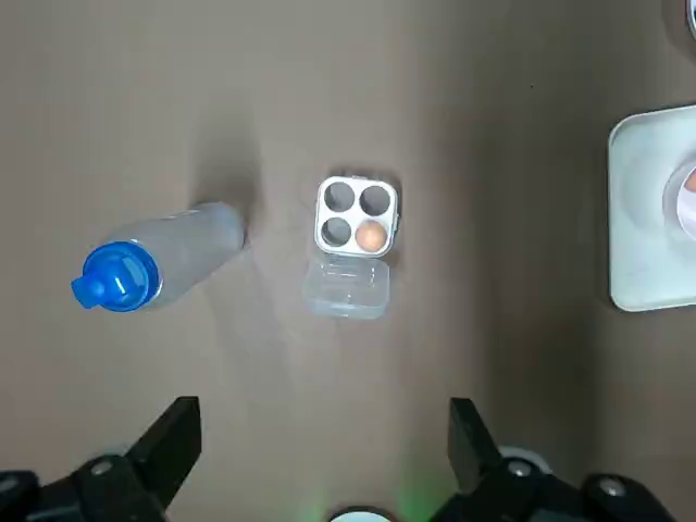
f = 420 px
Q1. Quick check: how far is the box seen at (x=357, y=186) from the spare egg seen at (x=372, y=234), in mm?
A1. 66

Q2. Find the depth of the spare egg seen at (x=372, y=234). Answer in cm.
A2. 54.8

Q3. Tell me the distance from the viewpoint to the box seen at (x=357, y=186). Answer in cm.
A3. 55.1

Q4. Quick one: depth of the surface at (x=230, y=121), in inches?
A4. 22.4

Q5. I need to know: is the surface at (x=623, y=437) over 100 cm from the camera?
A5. No

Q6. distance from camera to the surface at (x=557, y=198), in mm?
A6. 570

